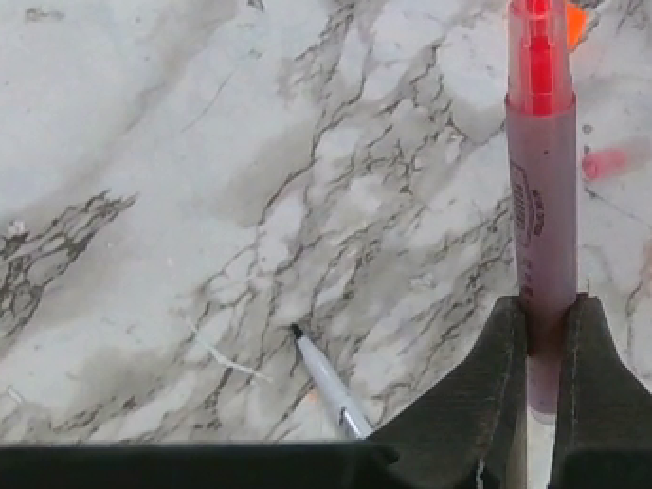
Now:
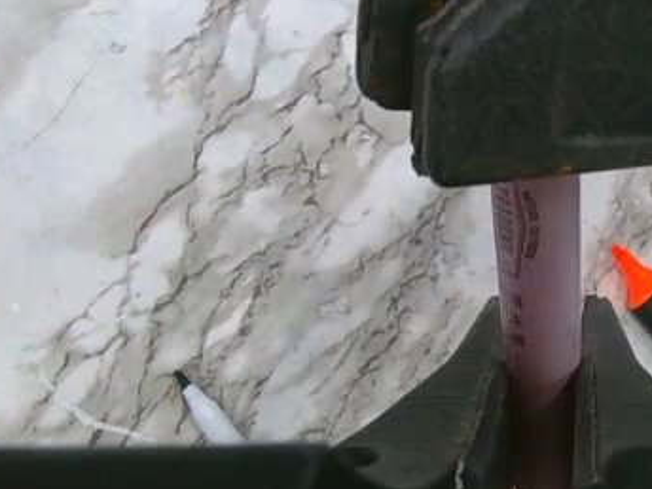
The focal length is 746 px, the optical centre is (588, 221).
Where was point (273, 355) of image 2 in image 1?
[371, 318]
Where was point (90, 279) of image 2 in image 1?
[227, 243]
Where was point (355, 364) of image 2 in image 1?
[437, 331]
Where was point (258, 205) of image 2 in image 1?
[363, 190]
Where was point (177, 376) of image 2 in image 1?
[292, 328]
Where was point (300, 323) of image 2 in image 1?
[393, 292]
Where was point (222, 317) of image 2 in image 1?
[330, 282]
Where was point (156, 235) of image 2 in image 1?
[280, 211]
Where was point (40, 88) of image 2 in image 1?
[194, 85]
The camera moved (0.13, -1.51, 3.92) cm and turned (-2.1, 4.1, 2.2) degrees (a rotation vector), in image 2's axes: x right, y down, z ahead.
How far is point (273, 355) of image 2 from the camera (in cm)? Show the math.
In image 1: (371, 318)
Lens distortion: small
Corrected for the turn = (371, 318) rotated by (2.1, -4.1, -2.2) degrees = (316, 302)
Parallax in y = 302 - 355 = -53 px
Pixels from centre = 302 - 221 = 81 px
Depth = (focal length · move down - pixels from centre · move ahead) / parallax = (746 · (-1.51) - 81 · 3.92) / (-53) = (-1126.46 - 317.52) / (-53) = -1443.98 / (-53) = 27.2 cm
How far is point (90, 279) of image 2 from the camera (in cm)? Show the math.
In image 1: (227, 243)
Lens distortion: too large to triangulate
Estimated depth ≈ 24.4 cm
